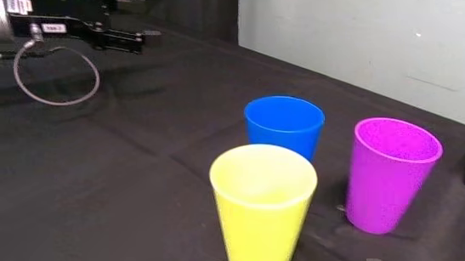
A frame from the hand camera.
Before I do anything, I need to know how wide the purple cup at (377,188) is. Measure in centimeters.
Looks like 5.4 centimeters.

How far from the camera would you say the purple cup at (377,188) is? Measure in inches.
Around 9.8 inches.

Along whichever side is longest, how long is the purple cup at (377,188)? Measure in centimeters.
I make the purple cup at (377,188) about 9.2 centimeters.

